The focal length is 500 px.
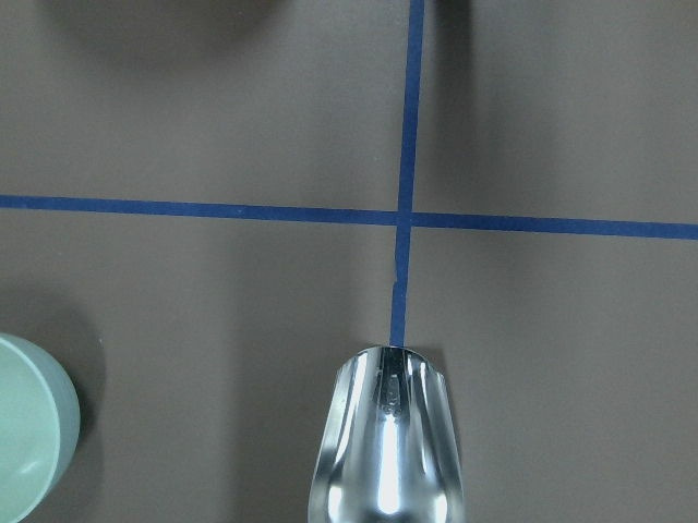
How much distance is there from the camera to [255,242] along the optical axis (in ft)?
1.208

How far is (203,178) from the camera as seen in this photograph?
37.3 cm

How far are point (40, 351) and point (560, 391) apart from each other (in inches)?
14.24

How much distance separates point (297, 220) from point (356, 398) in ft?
0.431

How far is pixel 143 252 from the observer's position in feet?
1.241

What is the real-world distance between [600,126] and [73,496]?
0.470 metres

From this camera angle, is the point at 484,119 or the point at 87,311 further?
the point at 87,311

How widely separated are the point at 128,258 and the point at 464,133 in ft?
0.863

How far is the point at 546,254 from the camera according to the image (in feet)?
1.130

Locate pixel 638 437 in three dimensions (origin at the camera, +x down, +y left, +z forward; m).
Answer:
(0.120, -0.194, 0.338)

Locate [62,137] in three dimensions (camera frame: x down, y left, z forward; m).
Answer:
(-0.094, 0.220, 0.386)

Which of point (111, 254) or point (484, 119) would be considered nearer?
point (484, 119)

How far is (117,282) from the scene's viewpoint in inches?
14.99

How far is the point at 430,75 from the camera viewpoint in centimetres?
35.3

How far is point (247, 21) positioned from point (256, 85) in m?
0.048

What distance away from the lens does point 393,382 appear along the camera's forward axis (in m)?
0.339

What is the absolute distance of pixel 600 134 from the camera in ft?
1.116

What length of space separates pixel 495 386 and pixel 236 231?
0.705 ft

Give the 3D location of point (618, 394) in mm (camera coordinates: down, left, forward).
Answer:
(91, -181, 340)

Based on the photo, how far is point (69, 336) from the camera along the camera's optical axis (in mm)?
386

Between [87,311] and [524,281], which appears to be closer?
[524,281]
